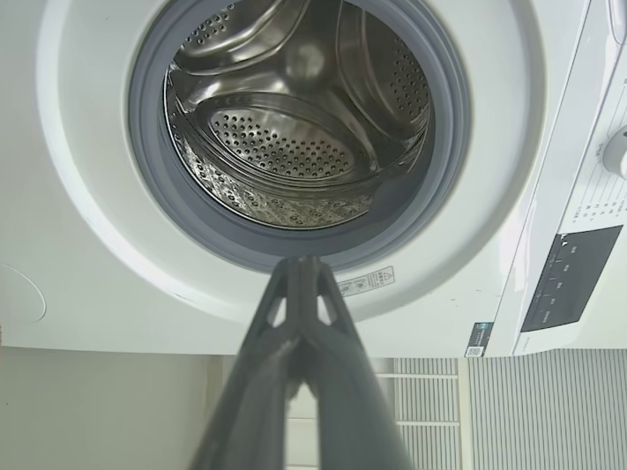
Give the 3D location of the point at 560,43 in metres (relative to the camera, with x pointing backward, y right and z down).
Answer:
(-0.373, 0.214, -0.166)

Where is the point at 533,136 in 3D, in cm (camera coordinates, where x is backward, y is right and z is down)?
(-42.0, 21.4, -9.6)

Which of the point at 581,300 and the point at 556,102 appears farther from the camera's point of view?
the point at 581,300

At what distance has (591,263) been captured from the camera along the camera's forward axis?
519 mm

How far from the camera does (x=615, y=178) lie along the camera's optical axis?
0.454 m

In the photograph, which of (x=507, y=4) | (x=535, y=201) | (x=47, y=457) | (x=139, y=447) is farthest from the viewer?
(x=139, y=447)

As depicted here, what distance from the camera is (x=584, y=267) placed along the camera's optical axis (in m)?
0.520

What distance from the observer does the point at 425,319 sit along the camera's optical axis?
545 mm

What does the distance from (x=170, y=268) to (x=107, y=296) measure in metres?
0.095

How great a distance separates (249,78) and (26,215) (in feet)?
1.453

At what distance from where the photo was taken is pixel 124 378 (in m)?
1.055

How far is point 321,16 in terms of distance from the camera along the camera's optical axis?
2.373ft

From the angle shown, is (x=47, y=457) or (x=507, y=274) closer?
(x=507, y=274)

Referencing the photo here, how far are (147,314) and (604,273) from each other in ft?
1.922

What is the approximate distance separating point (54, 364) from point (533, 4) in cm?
90.5

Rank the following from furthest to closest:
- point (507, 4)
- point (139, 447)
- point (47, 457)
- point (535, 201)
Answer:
point (139, 447) → point (47, 457) → point (535, 201) → point (507, 4)

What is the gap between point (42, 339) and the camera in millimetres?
604

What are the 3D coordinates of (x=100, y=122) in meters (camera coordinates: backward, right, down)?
(-0.442, -0.217, -0.116)

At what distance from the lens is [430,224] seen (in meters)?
0.489

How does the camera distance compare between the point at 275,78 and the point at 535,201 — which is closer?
the point at 535,201

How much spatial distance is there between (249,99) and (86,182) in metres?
0.383

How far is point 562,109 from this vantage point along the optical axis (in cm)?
40.6

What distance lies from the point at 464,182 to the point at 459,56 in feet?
0.415
